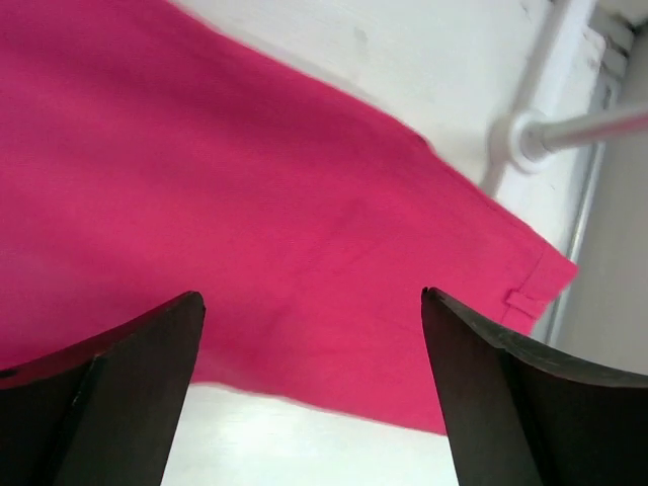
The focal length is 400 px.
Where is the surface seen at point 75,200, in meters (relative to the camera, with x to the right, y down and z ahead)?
(-0.151, -0.027, 0.238)

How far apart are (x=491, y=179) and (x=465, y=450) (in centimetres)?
29.0

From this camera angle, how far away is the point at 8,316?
22.6 centimetres

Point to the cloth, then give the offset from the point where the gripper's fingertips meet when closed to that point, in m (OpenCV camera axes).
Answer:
[254,193], offset (-0.043, -0.055, 0.124)

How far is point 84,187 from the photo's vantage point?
0.784 ft

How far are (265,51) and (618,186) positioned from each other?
1.269 ft

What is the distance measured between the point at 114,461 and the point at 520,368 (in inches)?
3.44

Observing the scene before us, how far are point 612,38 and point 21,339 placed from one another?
58.5cm

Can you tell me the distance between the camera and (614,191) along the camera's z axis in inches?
16.64

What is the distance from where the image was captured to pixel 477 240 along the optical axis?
0.339 m

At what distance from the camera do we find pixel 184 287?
266 millimetres

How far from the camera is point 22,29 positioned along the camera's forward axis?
0.213 meters

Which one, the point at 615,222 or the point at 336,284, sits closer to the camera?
the point at 336,284

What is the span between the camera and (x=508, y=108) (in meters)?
0.350

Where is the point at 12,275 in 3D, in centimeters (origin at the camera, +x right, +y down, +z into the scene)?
(-18.1, 1.7, 22.8)

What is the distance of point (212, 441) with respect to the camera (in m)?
0.293

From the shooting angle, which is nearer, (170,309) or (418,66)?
(170,309)

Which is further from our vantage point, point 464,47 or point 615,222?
point 615,222
